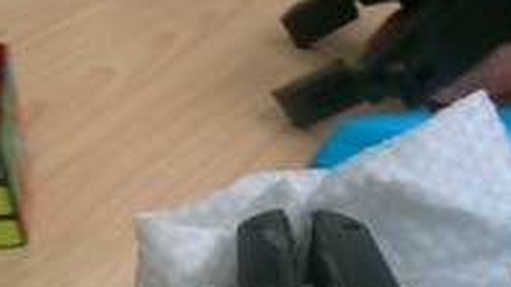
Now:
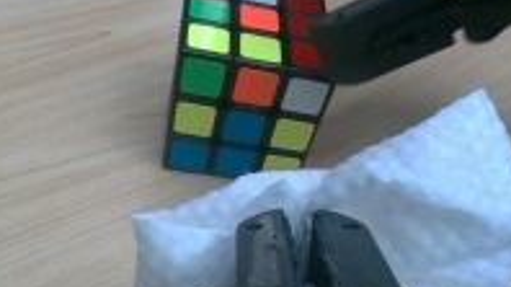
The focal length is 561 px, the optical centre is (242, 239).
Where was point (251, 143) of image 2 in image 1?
out of view
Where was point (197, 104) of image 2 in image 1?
out of view
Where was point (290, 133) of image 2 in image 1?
out of view
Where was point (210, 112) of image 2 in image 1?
out of view
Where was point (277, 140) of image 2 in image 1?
out of view
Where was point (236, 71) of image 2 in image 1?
out of view
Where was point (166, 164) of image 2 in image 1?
out of view
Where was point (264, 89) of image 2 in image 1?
out of view
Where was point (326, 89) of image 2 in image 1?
out of view
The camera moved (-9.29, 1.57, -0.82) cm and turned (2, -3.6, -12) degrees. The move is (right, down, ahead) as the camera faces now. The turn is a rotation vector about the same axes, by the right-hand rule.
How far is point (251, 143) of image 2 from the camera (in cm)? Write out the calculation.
Same point in image 1: out of view, so can't triangulate
Estimated depth ≈ 21.6 cm
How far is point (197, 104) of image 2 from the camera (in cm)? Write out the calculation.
Same point in image 1: out of view, so can't triangulate
Estimated depth ≈ 20.2 cm
